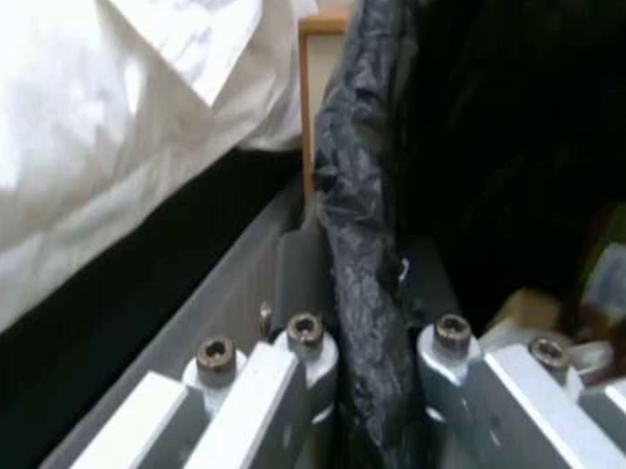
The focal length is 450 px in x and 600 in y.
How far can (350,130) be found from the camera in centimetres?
11.8

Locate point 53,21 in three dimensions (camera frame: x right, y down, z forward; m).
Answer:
(-0.197, -0.122, 0.336)

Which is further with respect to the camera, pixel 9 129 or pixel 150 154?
pixel 150 154

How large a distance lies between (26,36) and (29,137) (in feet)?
0.185

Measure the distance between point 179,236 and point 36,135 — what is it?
0.897ft

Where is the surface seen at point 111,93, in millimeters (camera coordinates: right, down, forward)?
(-172, -90, 377)

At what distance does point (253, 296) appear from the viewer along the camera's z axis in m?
0.708

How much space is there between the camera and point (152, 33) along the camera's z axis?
1.274ft

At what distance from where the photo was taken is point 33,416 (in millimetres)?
403

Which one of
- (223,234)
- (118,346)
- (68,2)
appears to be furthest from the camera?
(223,234)

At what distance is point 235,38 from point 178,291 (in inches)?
10.97

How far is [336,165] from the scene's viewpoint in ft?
0.382

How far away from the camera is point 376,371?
9.1 centimetres

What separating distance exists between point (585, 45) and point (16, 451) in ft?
1.536

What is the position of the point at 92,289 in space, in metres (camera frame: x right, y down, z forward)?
(-0.222, 0.041, 0.450)

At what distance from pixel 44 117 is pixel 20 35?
4.5cm

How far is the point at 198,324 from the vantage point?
23.11 inches

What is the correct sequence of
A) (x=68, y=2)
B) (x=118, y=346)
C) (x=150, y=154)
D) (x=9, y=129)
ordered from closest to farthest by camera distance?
(x=9, y=129)
(x=68, y=2)
(x=150, y=154)
(x=118, y=346)

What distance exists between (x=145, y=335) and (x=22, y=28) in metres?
0.303

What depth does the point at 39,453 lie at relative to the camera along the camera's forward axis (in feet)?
1.357

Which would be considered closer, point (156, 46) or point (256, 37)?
point (156, 46)

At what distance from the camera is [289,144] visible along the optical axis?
2.531 feet

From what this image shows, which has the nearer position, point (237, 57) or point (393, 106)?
point (393, 106)
